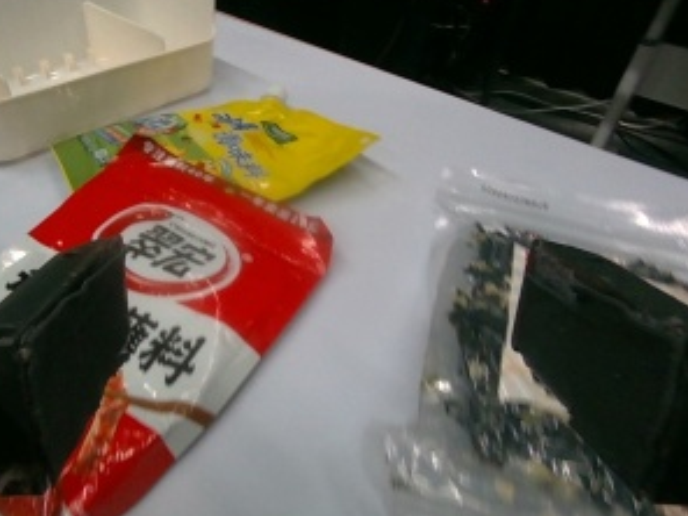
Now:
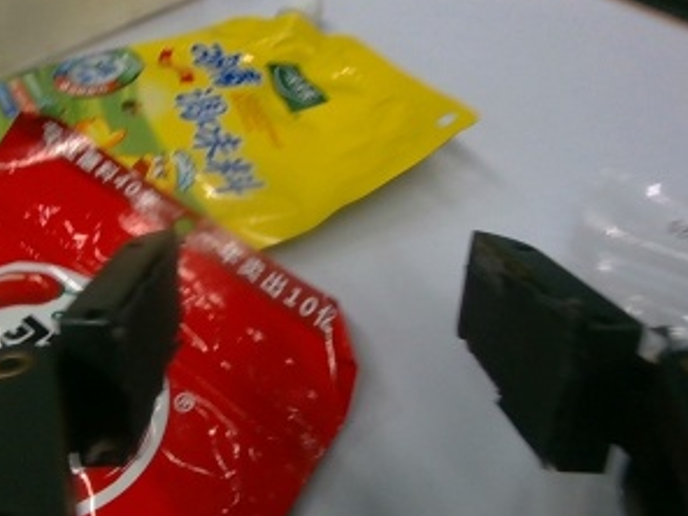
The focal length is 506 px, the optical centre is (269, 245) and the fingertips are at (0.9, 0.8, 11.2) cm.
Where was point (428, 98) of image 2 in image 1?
[354, 133]
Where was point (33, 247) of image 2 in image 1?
[150, 197]
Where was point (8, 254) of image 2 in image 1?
[137, 200]
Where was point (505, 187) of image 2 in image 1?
[401, 180]
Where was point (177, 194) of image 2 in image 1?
[223, 176]
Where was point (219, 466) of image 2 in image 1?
[267, 279]
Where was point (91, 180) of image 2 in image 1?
[174, 169]
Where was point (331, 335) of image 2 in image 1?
[318, 233]
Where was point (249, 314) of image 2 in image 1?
[273, 225]
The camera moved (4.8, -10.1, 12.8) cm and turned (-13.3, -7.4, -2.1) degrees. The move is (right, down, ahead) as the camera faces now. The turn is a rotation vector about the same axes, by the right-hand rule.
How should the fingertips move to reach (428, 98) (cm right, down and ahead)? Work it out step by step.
In image 1: (354, 133)
Lens distortion: small
With the camera's turn undone = (354, 133) rotated by (13.3, 7.4, 2.1) degrees = (441, -1)
Shift in y = -1 - 98 = -99 px
Pixels from centre = -1 - 245 = -246 px
Depth = (focal length * move down - pixels from centre * move ahead) / shift = (506 * (-10.1) - (-246) * 12.8) / (-99) = (-5110.6 - (-3148.8)) / (-99) = -1961.8 / (-99) = 19.8 cm
Right of the camera = (x - centre x) * depth / focal length = (428 - 269) * 19.8 / 506 = 6.2 cm
Down from the camera = (y - centre y) * depth / focal length = (98 - 245) * 19.8 / 506 = -5.8 cm
From the fingertips = (right, down, depth) - fingertips = (6.2, -5.8, 19.8) - (0.9, 0.8, 11.2) = (5.3, -6.6, 8.6) cm
Between the fingers? no
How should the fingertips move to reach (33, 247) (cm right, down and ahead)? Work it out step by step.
In image 1: (150, 197)
Lens distortion: small
With the camera's turn undone = (150, 197) rotated by (13.3, 7.4, 2.1) degrees = (217, 73)
Shift in x = 217 - 33 = 184 px
Pixels from centre = 217 - 269 = -52 px
Depth = (focal length * move right - pixels from centre * move ahead) / shift = (506 * 4.8 - (-52) * 12.8) / 184 = (2428.8 - (-665.6)) / 184 = 3094.4 / 184 = 16.8 cm
Right of the camera = (x - centre x) * depth / focal length = (33 - 269) * 16.8 / 506 = -7.8 cm
Down from the camera = (y - centre y) * depth / focal length = (247 - 245) * 16.8 / 506 = 0.1 cm
From the fingertips = (right, down, depth) - fingertips = (-7.8, 0.1, 16.8) - (0.9, 0.8, 11.2) = (-8.7, -0.7, 5.6) cm
Between the fingers? no
